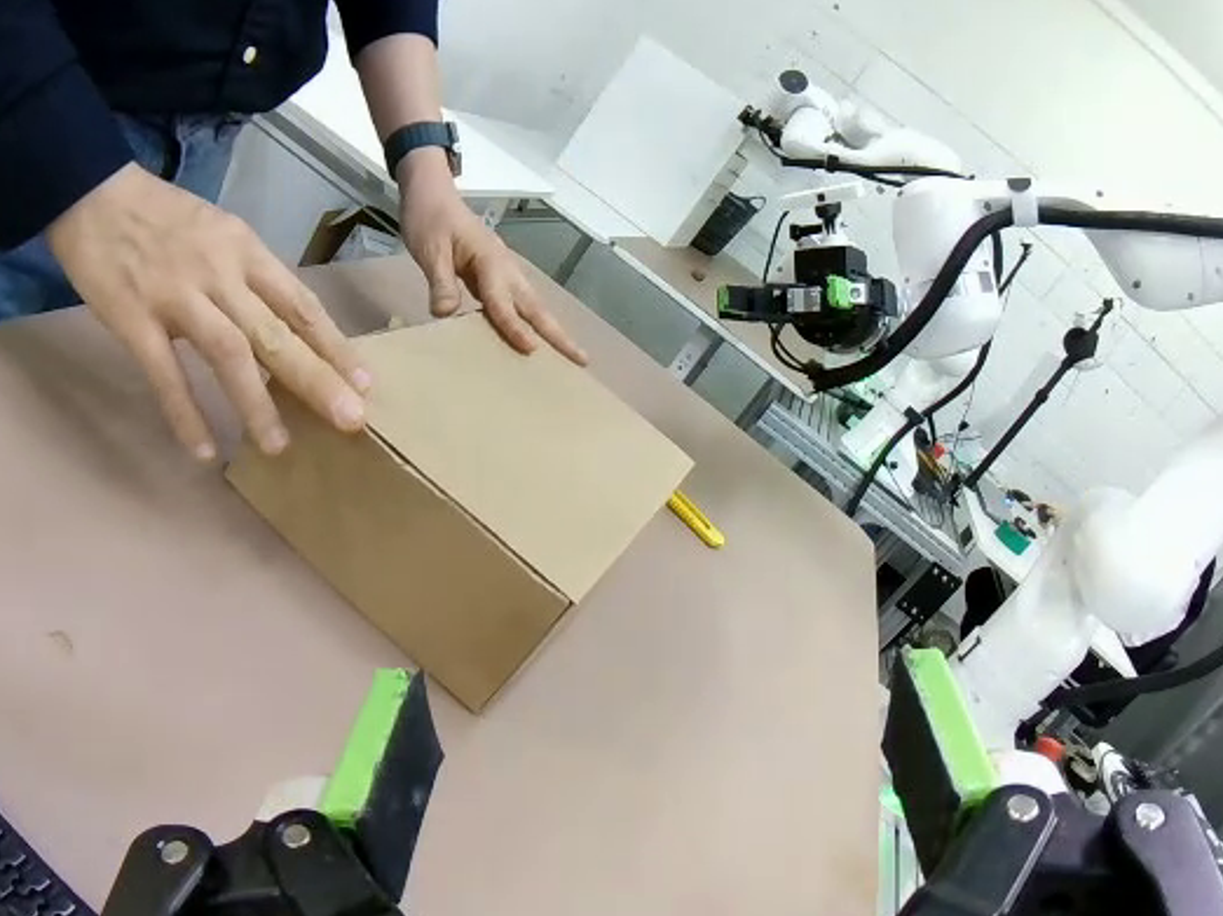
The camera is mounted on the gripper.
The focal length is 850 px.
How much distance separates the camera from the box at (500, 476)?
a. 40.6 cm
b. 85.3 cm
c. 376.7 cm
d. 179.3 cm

a.

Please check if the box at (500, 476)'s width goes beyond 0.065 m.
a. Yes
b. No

a.

